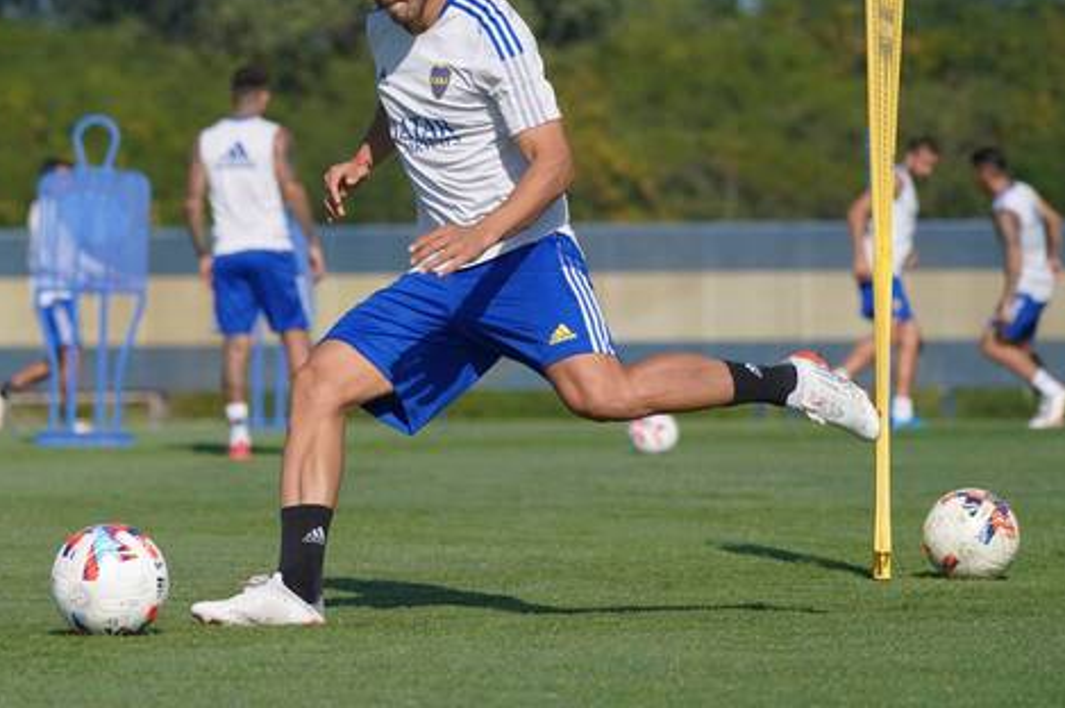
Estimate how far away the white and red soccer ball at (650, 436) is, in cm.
1834.4
